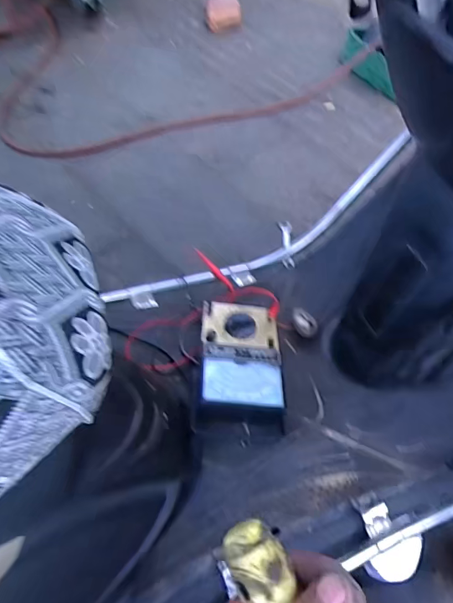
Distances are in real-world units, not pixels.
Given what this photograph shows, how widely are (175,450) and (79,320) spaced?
1.021ft

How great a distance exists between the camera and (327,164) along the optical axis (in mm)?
1212

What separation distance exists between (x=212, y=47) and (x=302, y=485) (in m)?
1.539

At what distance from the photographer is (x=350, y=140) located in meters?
1.241

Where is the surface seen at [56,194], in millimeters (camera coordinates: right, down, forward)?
(-463, -292, 1111)

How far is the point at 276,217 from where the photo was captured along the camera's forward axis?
1.124 meters

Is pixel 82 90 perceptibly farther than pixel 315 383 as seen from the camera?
Yes

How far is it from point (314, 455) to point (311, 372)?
0.124 metres

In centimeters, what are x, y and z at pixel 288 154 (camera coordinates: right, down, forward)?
(18.6, -43.9, 121.7)

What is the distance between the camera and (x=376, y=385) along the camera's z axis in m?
0.567

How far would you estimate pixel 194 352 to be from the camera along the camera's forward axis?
596 millimetres

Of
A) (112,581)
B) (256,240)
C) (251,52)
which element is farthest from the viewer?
(251,52)

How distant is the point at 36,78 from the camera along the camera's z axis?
4.514 ft

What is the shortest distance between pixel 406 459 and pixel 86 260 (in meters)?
0.474

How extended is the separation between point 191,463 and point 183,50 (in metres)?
1.487

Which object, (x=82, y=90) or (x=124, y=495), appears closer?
(x=124, y=495)

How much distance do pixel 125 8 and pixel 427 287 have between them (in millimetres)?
1756

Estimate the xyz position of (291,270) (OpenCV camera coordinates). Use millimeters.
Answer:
(113, -54, 715)

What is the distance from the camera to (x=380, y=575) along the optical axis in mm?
687

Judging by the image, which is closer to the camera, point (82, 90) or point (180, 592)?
point (180, 592)

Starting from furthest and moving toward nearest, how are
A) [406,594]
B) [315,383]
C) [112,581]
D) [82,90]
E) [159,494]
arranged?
1. [82,90]
2. [406,594]
3. [315,383]
4. [159,494]
5. [112,581]

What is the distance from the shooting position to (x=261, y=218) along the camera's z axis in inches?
43.93

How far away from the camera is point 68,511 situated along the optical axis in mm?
334
